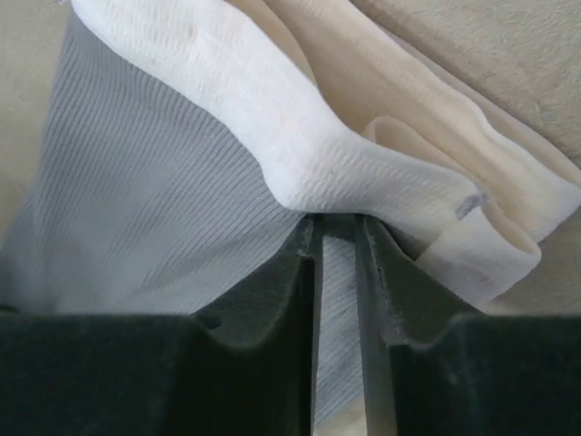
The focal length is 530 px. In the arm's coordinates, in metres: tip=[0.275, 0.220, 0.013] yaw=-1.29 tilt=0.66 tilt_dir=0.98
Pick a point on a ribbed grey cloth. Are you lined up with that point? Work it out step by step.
Ribbed grey cloth: at (152, 220)
Where the gripper would land if it went straight down: (350, 213)
Gap right in the image: about -0.081 m
Gap up in the image: about -0.021 m
Image right, in the arm's axes = (cos(yaw), sin(yaw)) = (cos(-1.29), sin(-1.29)) = (0.277, -0.961)
Image up, in the arm's axes = (-sin(yaw), cos(yaw)) = (0.961, 0.277)
Move = gap right * image right + gap up * image up = -0.081 * (0.277, -0.961) + (-0.021) * (0.961, 0.277) = (-0.043, 0.072) m
New position = tip + move = (0.275, 0.220) + (-0.043, 0.072) = (0.232, 0.292) m
Distance to move = sqrt((-0.043)^2 + 0.072^2) = 0.084 m
Lined up (within 0.02 m)? 0.084 >= 0.02, so no
